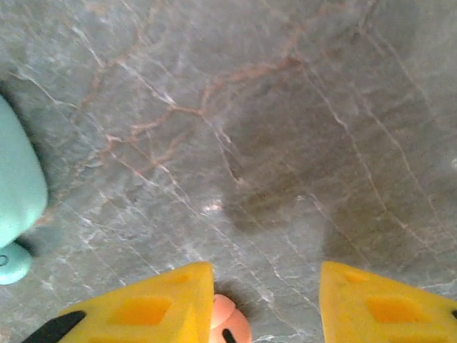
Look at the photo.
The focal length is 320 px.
With respect to the fingertips, the light teal case near (22, 182) shows up on the left side of the frame.
To place the coral earbud near (230, 335) at the light teal case near (22, 182), the robot would have to move it horizontally to the left in the image.
Gripper direction (vertical, image) to get closer to the light teal case near (22, 182): up.
Considering only the image's vertical axis, the way the light teal case near (22, 182) lies from the coral earbud near (230, 335) is up.
